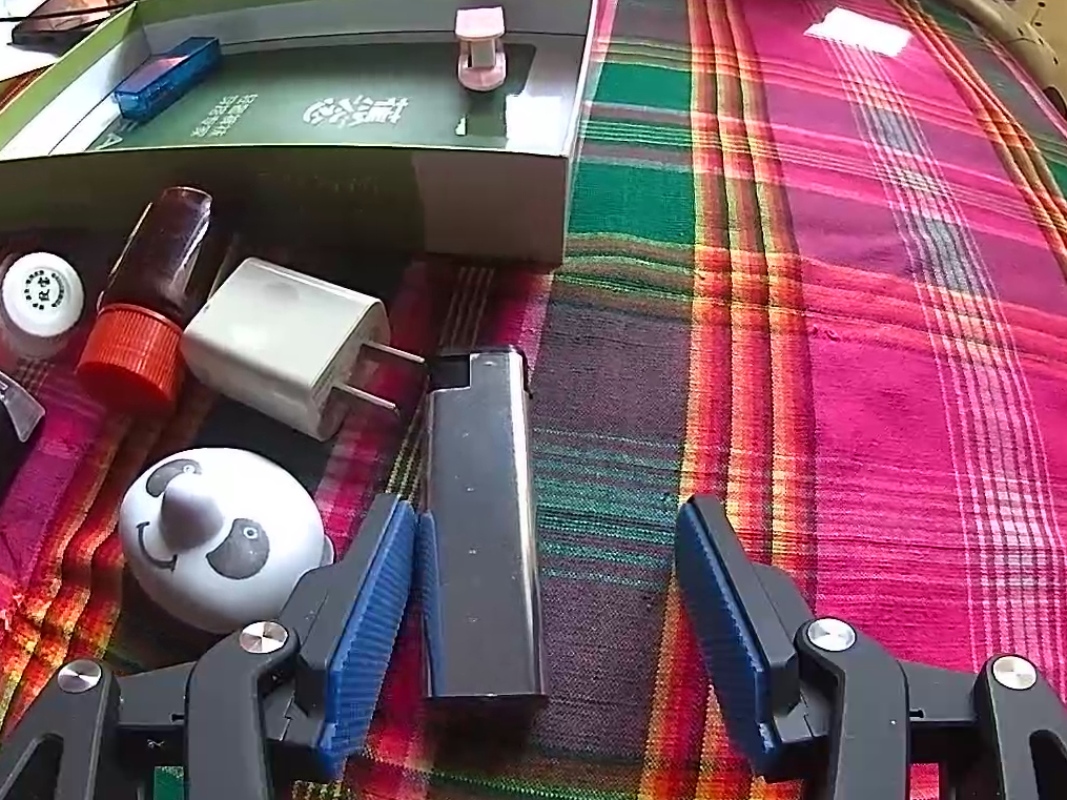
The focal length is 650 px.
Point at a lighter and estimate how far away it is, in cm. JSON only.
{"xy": [484, 516], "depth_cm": 11.7}
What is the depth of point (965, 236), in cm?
18.7
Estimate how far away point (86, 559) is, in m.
0.117
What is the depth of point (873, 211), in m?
0.192
